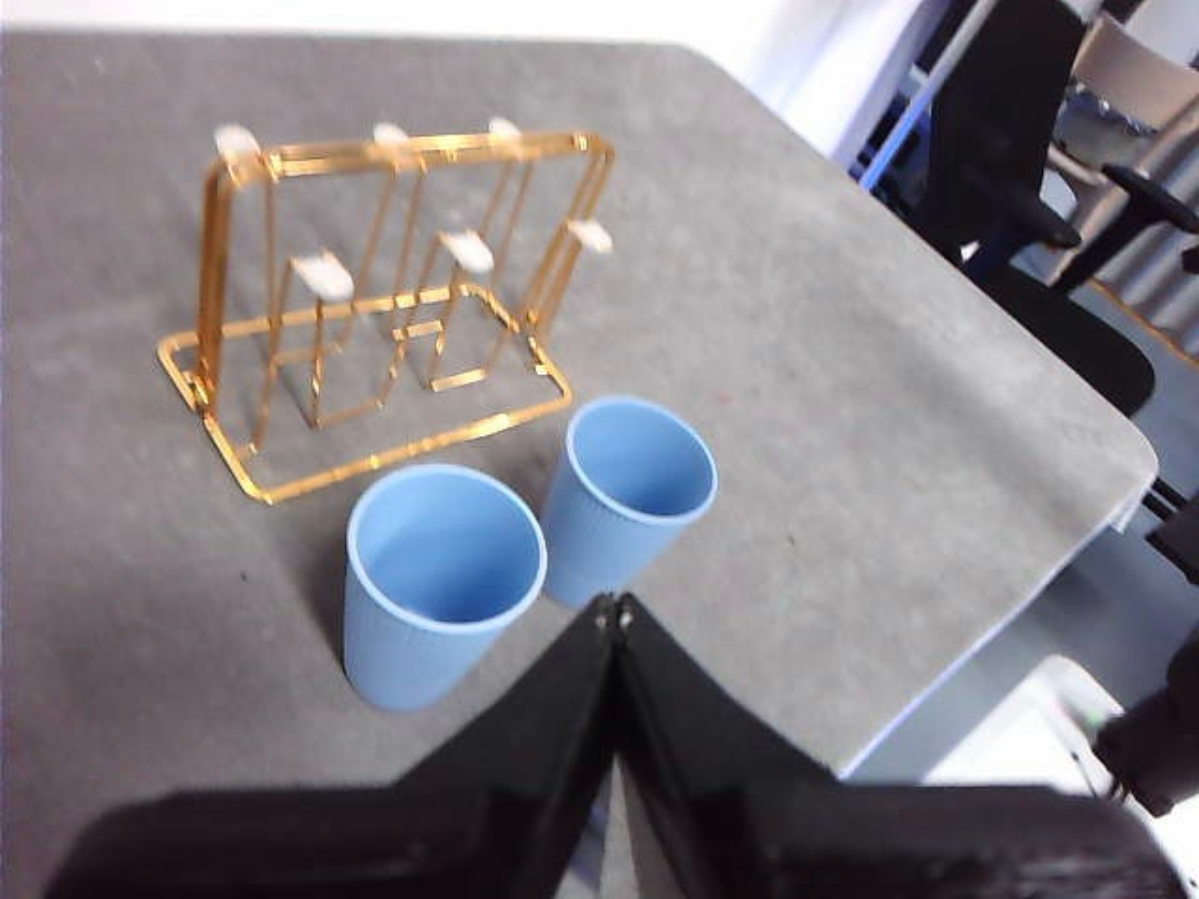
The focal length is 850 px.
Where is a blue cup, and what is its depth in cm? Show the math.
Position in the image: (446, 547)
Edges: (441, 695), (449, 465)
Size in the image = sqrt((449 - 441)**2 + (695 - 465)**2) = 230 px
Real size ~ 10.9 cm
Depth = focal length * real size / size in the image = 850 * 10.9 / 230 = 40.3 cm
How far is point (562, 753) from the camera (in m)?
0.09
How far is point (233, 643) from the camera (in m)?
0.41
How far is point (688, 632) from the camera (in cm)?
50.8
